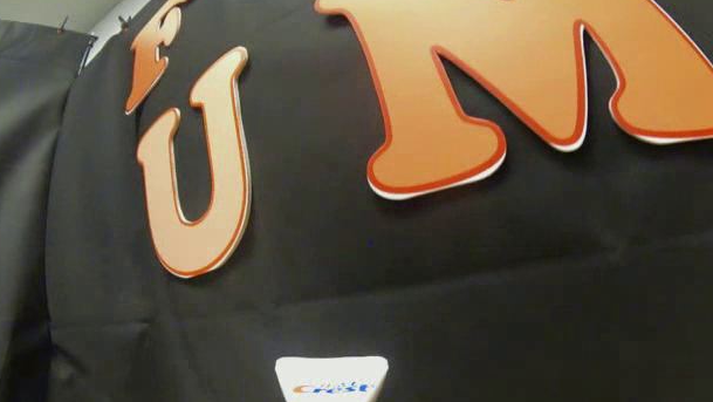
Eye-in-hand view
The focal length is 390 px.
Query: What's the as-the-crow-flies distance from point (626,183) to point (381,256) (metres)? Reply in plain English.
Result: Straight-line distance, point (626,183) to point (381,256): 0.209 m.
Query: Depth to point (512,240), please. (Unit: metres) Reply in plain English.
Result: Seen from the camera, point (512,240) lies at a depth of 0.258 m.
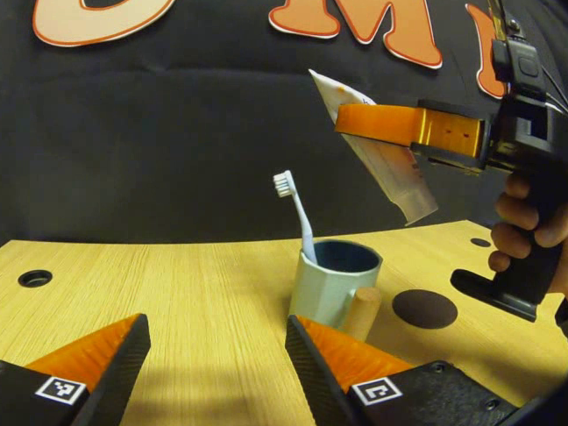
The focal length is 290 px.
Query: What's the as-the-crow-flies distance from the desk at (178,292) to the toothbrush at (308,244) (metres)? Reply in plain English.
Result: Straight-line distance, the desk at (178,292) to the toothbrush at (308,244): 0.203 m.
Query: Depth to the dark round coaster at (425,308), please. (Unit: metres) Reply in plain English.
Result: Seen from the camera, the dark round coaster at (425,308) lies at a depth of 0.340 m.
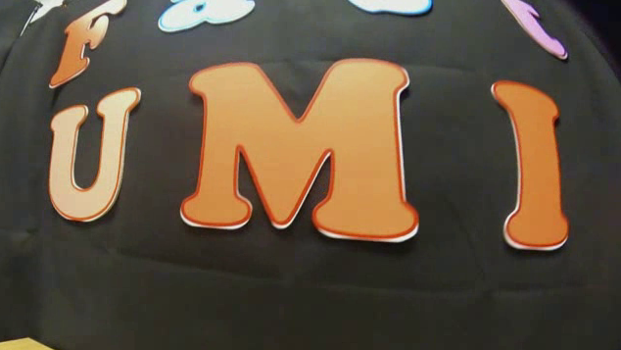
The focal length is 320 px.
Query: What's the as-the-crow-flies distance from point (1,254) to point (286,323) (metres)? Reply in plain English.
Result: Straight-line distance, point (1,254) to point (286,323): 0.716 m.
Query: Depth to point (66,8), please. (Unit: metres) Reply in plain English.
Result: Seen from the camera, point (66,8) lies at a depth of 0.740 m.
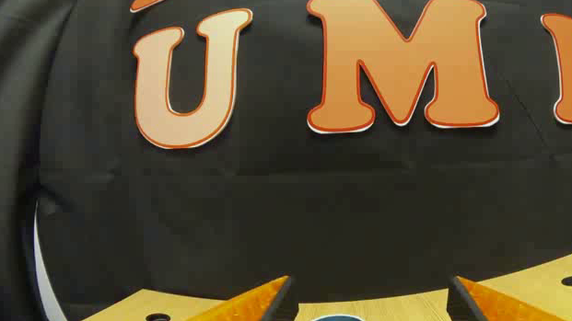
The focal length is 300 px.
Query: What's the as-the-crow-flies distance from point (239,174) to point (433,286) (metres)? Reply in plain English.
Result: Straight-line distance, point (239,174) to point (433,286): 0.492 m.
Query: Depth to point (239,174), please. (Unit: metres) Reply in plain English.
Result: Seen from the camera, point (239,174) lies at a depth of 0.595 m.
